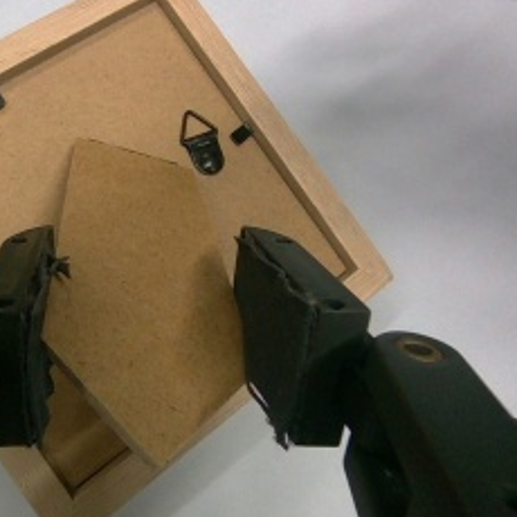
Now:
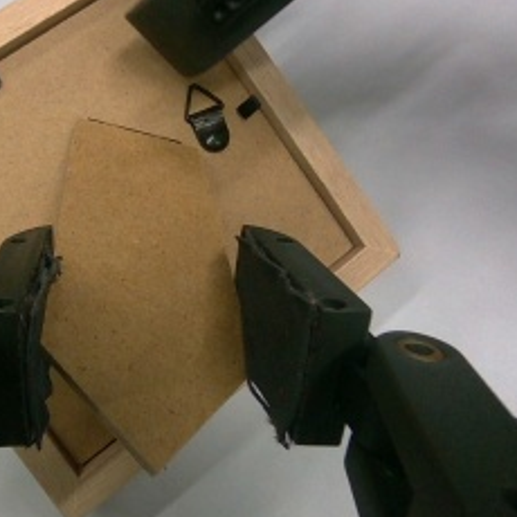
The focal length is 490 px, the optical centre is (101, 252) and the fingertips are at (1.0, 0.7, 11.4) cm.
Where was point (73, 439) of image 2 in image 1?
[66, 459]
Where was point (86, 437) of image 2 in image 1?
[79, 457]
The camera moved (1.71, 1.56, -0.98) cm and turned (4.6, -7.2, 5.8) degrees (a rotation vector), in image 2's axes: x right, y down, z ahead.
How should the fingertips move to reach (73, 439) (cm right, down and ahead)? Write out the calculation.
In image 1: (66, 459)
Lens distortion: small
Corrected for the turn = (66, 459) rotated by (-4.6, 7.2, -5.8) degrees = (151, 507)
Parallax in x = 151 - 73 = 78 px
Pixels from centre = 151 - 101 = 50 px
Depth = (focal length * move right - pixels from centre * move ahead) / parallax = (490 * 1.71 - 50 * (-0.98)) / 78 = (837.9 - (-49)) / 78 = 886.9 / 78 = 11.4 cm
Right of the camera = (x - centre x) * depth / focal length = (73 - 101) * 11.4 / 490 = -0.7 cm
Down from the camera = (y - centre y) * depth / focal length = (439 - 252) * 11.4 / 490 = 4.4 cm
From the fingertips = (right, down, depth) - fingertips = (-0.7, 4.4, 11.4) - (1.0, 0.7, 11.4) = (-1.7, 3.7, 0.0) cm
Between the fingers? no
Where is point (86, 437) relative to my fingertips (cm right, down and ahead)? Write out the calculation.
In image 1: (79, 457)
Lens distortion: small
Corrected for the turn = (79, 457) rotated by (-4.6, 7.2, -5.8) degrees = (165, 504)
Parallax in x = 165 - 86 = 79 px
Pixels from centre = 165 - 101 = 64 px
Depth = (focal length * move right - pixels from centre * move ahead) / parallax = (490 * 1.71 - 64 * (-0.98)) / 79 = (837.9 - (-62.72)) / 79 = 900.62 / 79 = 11.4 cm
Right of the camera = (x - centre x) * depth / focal length = (86 - 101) * 11.4 / 490 = -0.3 cm
Down from the camera = (y - centre y) * depth / focal length = (437 - 252) * 11.4 / 490 = 4.3 cm
From the fingertips = (right, down, depth) - fingertips = (-0.3, 4.3, 11.4) - (1.0, 0.7, 11.4) = (-1.3, 3.6, 0.0) cm
Between the fingers? no
